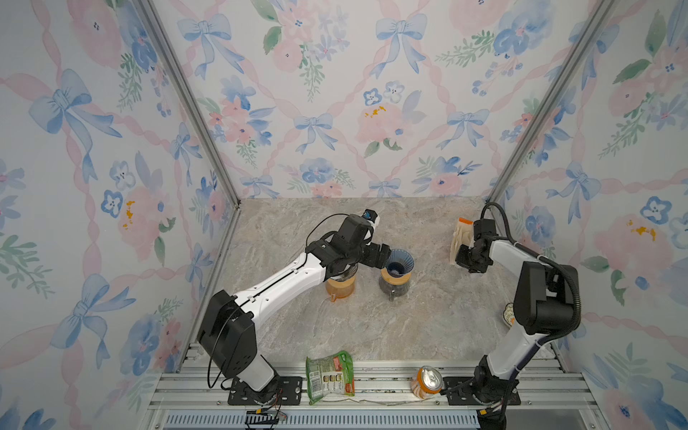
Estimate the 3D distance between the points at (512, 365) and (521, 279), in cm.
21.3
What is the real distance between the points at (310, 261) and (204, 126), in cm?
73.5
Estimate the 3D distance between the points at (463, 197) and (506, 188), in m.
0.18
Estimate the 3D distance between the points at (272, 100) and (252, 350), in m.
0.80
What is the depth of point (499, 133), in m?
1.01
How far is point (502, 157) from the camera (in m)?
1.10
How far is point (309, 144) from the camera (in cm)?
104.6
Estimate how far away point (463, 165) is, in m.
1.13
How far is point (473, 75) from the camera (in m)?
0.86
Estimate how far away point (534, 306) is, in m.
0.50
